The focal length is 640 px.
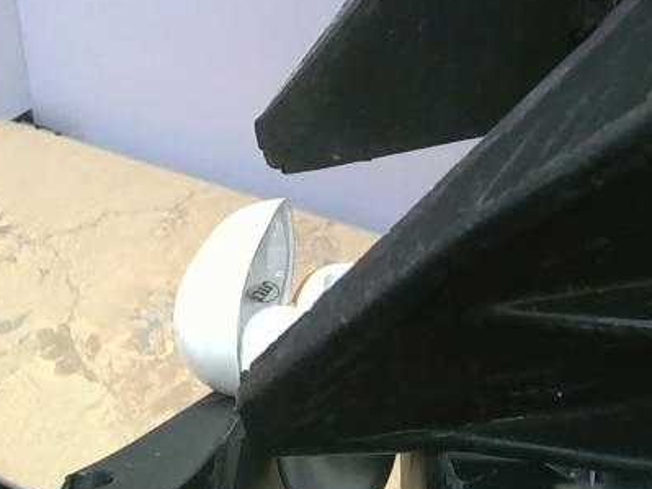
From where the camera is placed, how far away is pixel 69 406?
474 millimetres

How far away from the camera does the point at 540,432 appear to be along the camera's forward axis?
0.248ft

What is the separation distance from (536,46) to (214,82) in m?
0.650

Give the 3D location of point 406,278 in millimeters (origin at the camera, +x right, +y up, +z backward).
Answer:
(8, -4, -66)

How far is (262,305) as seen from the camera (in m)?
0.118

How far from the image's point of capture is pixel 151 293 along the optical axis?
1.916 ft

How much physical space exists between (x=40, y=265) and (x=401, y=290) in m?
0.592

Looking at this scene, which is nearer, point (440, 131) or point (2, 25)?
point (440, 131)

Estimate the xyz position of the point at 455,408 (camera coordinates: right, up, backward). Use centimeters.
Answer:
(1.6, -2.0, -7.8)

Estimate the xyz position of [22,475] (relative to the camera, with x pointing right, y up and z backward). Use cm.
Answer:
(-19.6, -15.0, -42.5)

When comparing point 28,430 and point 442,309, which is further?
point 28,430

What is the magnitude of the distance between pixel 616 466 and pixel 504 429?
1.4 centimetres

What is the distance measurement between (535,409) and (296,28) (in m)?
0.646

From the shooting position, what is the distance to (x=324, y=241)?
0.684 m

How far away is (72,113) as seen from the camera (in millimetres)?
841

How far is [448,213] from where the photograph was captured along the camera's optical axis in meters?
0.063

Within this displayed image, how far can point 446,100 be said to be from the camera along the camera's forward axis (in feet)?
0.444

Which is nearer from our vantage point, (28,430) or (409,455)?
(409,455)

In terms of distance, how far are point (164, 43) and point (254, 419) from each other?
2.359 feet

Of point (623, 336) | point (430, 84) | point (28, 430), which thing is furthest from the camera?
point (28, 430)

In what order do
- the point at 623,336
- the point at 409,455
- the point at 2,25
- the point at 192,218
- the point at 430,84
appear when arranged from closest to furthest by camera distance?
the point at 623,336, the point at 409,455, the point at 430,84, the point at 192,218, the point at 2,25

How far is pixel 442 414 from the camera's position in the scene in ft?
0.258
